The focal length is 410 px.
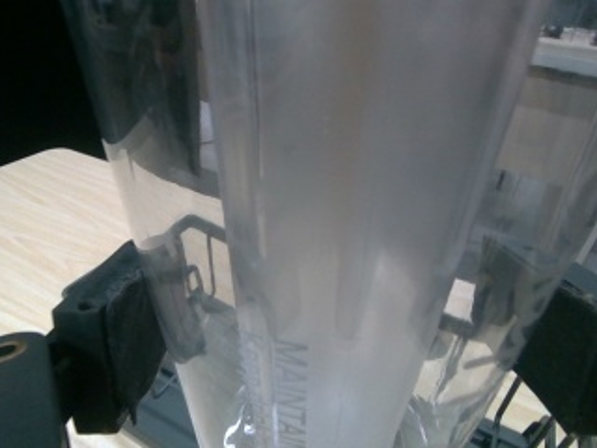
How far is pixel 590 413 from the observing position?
2.71 inches

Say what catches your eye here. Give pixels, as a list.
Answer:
- see-through wall (344, 213)

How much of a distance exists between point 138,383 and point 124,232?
1.221 ft

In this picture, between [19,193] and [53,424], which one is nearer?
[53,424]

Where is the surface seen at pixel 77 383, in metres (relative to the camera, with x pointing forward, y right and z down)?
(0.065, -0.036, 0.026)

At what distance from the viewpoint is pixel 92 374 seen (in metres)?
0.065

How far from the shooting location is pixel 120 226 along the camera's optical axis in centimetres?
42.1

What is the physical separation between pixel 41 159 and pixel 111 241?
9.50 inches

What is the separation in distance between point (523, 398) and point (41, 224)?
0.461 meters

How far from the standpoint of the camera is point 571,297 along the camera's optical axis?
70mm

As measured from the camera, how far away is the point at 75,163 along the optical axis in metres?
0.538

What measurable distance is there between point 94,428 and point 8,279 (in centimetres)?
35.6

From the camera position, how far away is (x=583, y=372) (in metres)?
0.068

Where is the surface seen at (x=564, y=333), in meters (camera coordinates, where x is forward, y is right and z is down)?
(0.072, 0.047, 0.019)

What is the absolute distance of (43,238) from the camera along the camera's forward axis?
39.9cm

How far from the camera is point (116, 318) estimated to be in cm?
6.7
